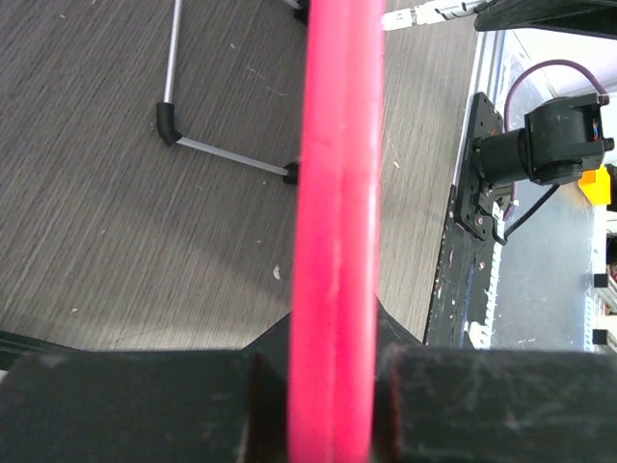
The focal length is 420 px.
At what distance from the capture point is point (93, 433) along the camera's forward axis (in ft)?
0.103

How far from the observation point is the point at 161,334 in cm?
25.7

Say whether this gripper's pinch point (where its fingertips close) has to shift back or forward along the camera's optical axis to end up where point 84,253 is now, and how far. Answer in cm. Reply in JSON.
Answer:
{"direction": "forward", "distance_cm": 8.8}

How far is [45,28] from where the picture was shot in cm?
23.9

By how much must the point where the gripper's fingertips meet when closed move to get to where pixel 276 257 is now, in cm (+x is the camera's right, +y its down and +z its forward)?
(-3.5, 0.0, 16.7)

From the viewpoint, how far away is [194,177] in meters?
0.283

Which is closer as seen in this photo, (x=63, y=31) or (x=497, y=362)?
(x=497, y=362)

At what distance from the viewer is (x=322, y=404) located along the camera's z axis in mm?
43

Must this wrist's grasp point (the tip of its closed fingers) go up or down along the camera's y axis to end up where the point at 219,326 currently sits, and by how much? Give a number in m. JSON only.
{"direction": "down", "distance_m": 0.044}

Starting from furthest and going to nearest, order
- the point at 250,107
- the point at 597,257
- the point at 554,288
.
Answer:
the point at 597,257, the point at 554,288, the point at 250,107

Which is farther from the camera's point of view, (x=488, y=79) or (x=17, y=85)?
(x=488, y=79)

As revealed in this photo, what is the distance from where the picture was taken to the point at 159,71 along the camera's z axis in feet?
0.905

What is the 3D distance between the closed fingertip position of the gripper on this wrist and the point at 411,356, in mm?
116

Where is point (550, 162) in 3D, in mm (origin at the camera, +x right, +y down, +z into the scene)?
(260, -74, 423)

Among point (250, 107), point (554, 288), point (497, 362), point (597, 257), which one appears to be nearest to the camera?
point (497, 362)

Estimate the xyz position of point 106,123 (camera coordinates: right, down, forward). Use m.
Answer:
(-0.117, -0.062, 0.252)

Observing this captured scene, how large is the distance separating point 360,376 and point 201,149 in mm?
267

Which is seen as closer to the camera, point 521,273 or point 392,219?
point 392,219

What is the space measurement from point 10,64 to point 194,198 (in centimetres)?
11.5

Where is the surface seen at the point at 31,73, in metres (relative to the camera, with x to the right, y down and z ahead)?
(-0.145, -0.083, 0.232)

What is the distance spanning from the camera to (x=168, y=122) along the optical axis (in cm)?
26.9

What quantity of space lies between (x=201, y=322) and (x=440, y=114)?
372mm

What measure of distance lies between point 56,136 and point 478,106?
48.7cm

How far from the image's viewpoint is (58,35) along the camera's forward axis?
0.794ft

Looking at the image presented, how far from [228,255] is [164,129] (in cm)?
9.0

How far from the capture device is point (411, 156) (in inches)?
17.38

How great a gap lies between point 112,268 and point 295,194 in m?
0.144
